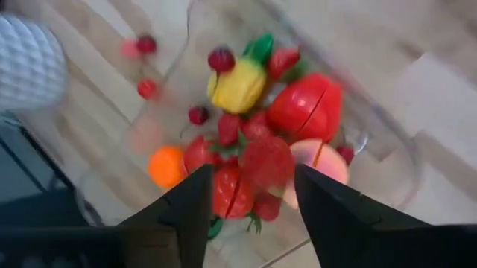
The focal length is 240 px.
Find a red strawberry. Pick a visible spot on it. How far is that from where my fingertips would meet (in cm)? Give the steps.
Where the fingertips would meet: pixel (260, 175), depth ≈ 10.9 cm
Red strawberry: pixel (231, 122), depth ≈ 22.5 cm
Ahead = object depth − fingertip depth = 22.5 − 10.9 = 11.6 cm
Right of the fingertips ≈ -1.6 cm
Down from the fingertips ≈ -2.9 cm
Straight-line distance = √(ahead² + right² + down²) = √(11.6² + (-1.6)² + (-2.9)²) = 12.1 cm
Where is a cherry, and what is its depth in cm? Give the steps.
Pixel: (220, 58)
Edge pixels: (208, 59), (234, 59)
Size in pixels = 234 − 208 = 26 px
Physical size ≈ 2.2 cm
Distance = focal length × physical size / size in pixels = 240 × 2.2 / 26 = 20.3 cm
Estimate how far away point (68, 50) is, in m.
0.36
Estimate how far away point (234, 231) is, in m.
0.30
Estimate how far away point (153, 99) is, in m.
0.31
